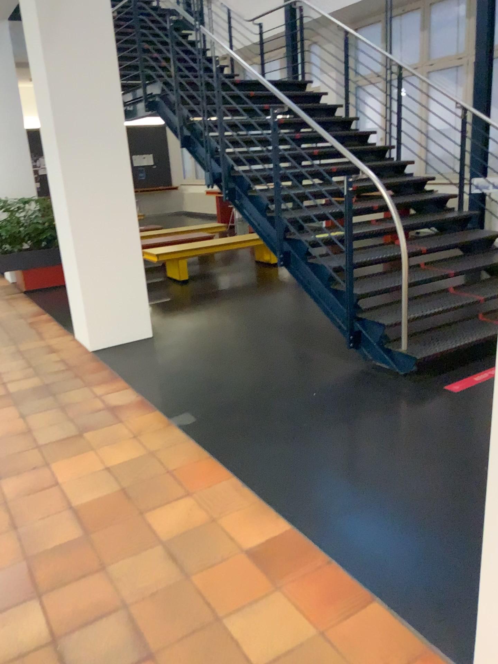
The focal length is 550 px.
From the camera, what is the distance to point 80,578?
212 centimetres

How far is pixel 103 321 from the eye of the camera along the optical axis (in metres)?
4.86

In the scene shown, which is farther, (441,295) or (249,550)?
(441,295)

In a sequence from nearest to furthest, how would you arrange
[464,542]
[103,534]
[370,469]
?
[464,542]
[103,534]
[370,469]

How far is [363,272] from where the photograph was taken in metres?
4.41

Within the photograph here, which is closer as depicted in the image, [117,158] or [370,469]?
[370,469]

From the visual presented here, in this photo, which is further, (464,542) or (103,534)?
(103,534)

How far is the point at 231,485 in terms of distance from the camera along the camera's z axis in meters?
2.69

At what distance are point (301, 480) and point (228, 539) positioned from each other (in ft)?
1.77

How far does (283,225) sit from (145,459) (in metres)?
2.53

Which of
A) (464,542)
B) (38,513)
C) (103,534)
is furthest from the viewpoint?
(38,513)

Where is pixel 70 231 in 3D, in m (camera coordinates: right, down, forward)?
(-1.50, -0.79, 4.65)

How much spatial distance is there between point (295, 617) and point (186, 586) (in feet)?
1.40

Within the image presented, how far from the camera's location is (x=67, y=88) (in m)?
4.38

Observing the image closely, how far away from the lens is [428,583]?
199 cm

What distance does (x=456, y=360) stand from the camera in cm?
405

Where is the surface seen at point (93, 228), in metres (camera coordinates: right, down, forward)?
(-1.31, -0.82, 4.65)

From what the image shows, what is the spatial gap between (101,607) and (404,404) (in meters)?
2.17

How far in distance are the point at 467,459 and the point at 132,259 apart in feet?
10.7

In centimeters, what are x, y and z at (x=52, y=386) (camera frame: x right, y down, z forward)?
(-145, 46, 408)

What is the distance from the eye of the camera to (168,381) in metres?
4.04

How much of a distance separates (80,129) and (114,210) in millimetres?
683

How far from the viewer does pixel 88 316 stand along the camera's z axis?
4781 mm
